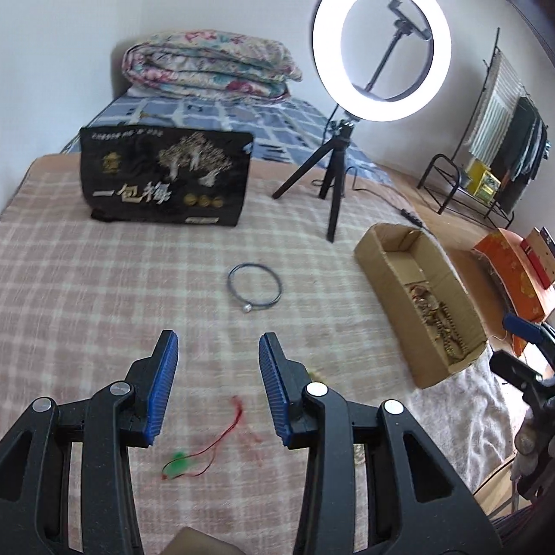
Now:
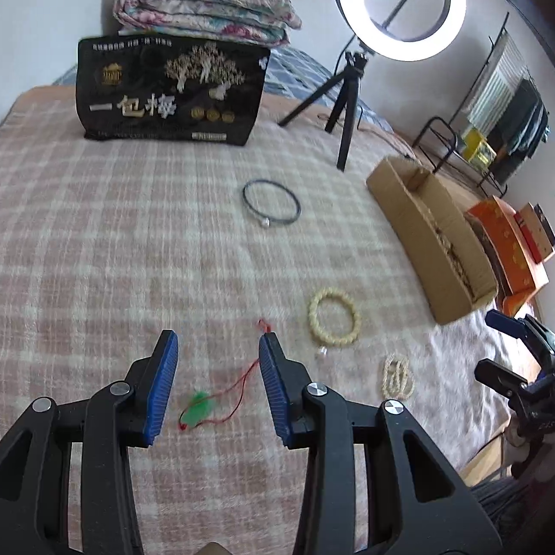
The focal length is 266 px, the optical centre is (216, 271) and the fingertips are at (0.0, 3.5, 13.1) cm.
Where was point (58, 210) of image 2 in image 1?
[68, 291]
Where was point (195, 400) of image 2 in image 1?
[175, 458]
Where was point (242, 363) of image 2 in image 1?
[216, 431]
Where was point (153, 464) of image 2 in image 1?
[140, 503]
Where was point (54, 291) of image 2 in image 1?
[66, 363]
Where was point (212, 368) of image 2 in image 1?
[191, 434]
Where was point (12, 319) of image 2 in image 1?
[31, 382]
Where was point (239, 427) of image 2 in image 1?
[210, 480]
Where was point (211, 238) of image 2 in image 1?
[197, 323]
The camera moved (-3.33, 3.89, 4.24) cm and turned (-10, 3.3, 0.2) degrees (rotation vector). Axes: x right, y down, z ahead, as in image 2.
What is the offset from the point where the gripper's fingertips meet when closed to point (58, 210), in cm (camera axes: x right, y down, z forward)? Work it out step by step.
Match in image 1: (68, 291)
Lens distortion: too large to triangulate
Depth ~ 23.5 cm
Right of the camera ~ -16.3 cm
Down from the camera ~ -6.3 cm
From the fingertips = (right, down, depth) - fingertips = (-16.3, -6.3, 23.5) - (0.0, 3.5, 13.1) = (-16.3, -9.8, 10.4) cm
Between the fingers? no
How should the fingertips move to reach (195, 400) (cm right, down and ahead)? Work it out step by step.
Match in image 1: (175, 458)
Lens distortion: too large to triangulate
Depth ~ 17.9 cm
Right of the camera ~ -1.5 cm
Down from the camera ~ 9.5 cm
From the fingertips = (right, down, depth) - fingertips = (-1.5, 9.5, 17.9) - (0.0, 3.5, 13.1) = (-1.5, 6.0, 4.8) cm
Between the fingers? no
